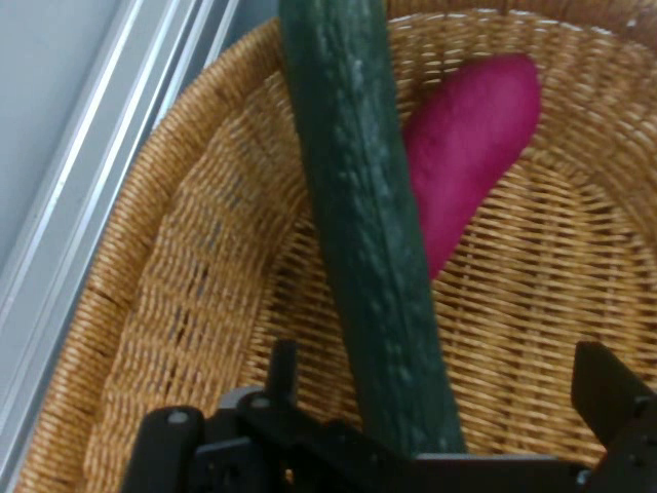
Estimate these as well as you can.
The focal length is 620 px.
Euclidean distance the surface at 471,348 to the surface at 260,96 (cm): 14.3
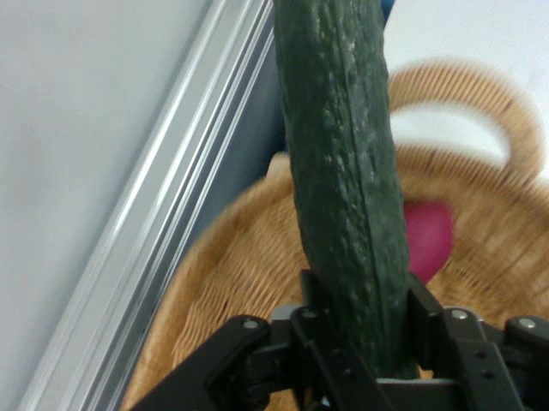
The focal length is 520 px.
Euclidean distance the surface at 75,343 to the surface at 146,342 (cm): 19.7
